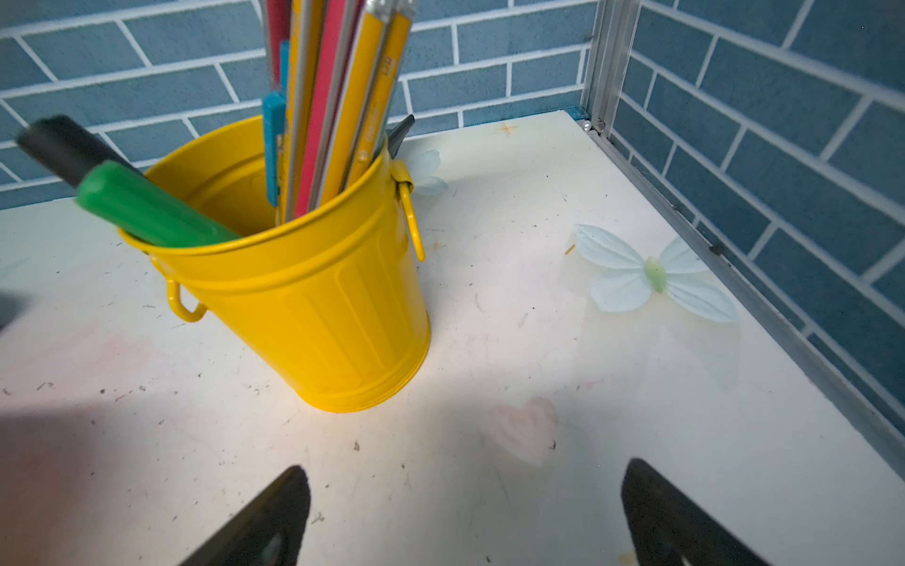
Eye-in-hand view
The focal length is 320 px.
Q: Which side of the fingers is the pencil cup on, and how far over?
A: 0.053 meters left
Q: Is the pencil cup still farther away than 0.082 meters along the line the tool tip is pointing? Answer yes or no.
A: No
